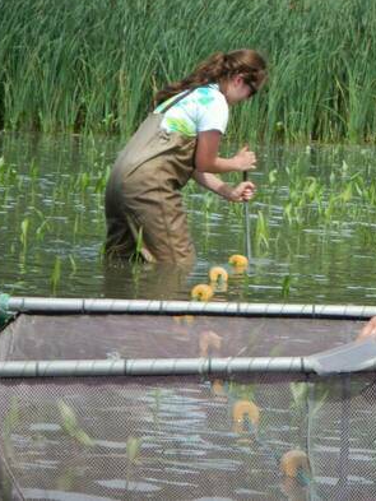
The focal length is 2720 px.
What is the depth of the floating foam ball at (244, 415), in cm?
569.4
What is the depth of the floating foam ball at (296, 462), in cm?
575.1
